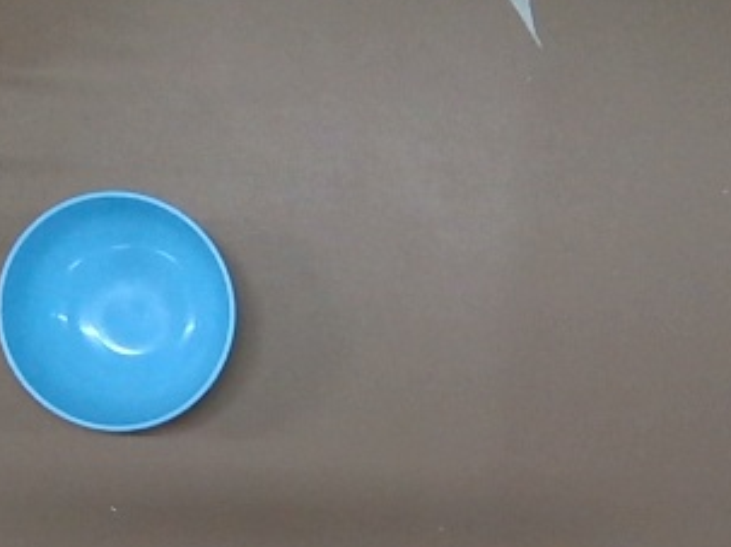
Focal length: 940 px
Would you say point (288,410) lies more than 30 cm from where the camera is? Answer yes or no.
Yes.
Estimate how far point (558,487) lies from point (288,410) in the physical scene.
~17.7 cm.
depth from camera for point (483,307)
~58.4 cm.
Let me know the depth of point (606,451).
~58.3 cm.
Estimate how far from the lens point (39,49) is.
~58.0 cm.
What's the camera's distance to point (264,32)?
~58.6 cm.
